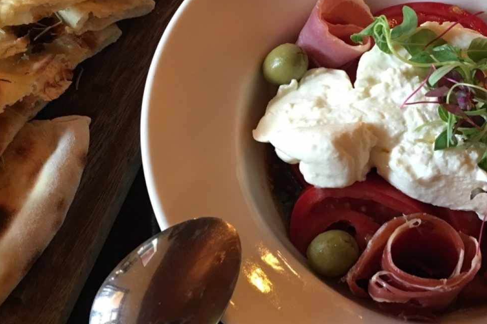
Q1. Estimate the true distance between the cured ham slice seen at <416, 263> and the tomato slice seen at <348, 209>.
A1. Looks like 3.7 cm.

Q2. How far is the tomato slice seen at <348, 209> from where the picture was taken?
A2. Roughly 40.4 cm from the viewpoint.

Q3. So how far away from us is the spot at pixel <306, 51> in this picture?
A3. 43.2 cm or so.

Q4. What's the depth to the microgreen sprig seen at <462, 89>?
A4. The depth is 38.9 cm.

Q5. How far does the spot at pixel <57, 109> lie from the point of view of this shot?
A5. Depth: 44.2 cm.

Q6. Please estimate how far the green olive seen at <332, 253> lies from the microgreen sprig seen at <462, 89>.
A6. 8.7 cm or so.

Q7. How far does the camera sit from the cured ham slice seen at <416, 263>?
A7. The camera is 40.1 cm from the cured ham slice seen at <416, 263>.

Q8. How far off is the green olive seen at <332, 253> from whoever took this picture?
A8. The green olive seen at <332, 253> sits about 38.8 cm away.

